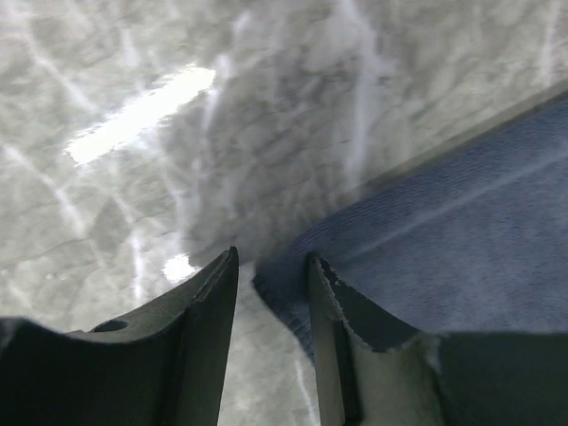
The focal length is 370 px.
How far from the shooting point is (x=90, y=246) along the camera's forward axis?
14.5 cm

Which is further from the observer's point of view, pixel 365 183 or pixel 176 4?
pixel 365 183

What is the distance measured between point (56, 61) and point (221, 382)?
0.383 ft

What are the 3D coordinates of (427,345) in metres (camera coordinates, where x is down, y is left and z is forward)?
(0.012, -0.013, 0.033)

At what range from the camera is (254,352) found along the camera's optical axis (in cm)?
17.3

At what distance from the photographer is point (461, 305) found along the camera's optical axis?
0.560 ft

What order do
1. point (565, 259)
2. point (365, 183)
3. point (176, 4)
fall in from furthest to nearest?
point (565, 259), point (365, 183), point (176, 4)

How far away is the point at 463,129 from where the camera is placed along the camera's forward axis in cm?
14.1

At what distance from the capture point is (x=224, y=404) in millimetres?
183

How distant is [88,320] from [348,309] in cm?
12.3

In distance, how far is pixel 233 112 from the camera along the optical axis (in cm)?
13.1

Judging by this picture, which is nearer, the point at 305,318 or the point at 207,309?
the point at 207,309

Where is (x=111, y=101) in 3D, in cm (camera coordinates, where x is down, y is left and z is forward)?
(-3.8, 5.9, 12.7)

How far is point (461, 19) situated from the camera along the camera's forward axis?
12.7 centimetres

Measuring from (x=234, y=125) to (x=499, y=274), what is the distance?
135mm

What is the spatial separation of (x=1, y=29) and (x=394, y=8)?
126mm

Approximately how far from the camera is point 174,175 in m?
0.138

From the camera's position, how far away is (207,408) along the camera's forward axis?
96 millimetres

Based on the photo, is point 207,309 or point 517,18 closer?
point 207,309

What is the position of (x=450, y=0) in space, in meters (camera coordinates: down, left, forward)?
(-0.072, -0.056, 0.124)

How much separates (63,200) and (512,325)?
0.681 feet

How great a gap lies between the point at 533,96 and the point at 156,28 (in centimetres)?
13.8

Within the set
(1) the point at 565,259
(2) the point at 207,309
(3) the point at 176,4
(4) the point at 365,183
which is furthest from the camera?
(1) the point at 565,259
